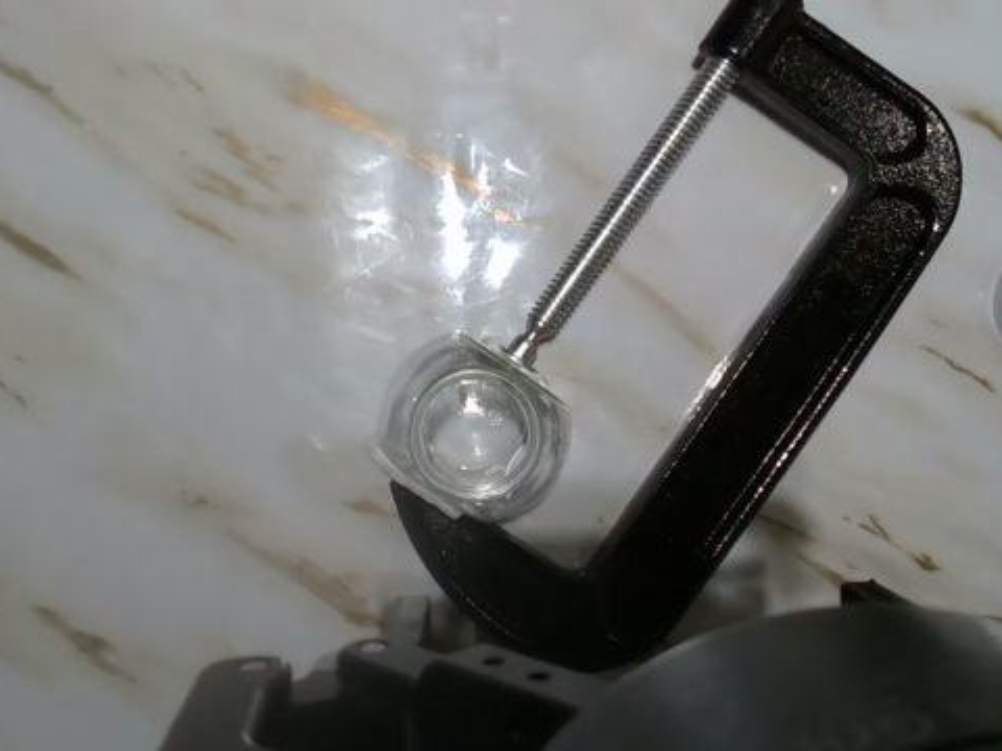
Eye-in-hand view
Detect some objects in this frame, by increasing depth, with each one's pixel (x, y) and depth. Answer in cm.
1. black C-clamp: [900, 157]; 40.8 cm
2. clear glass jar: [464, 426]; 42.5 cm

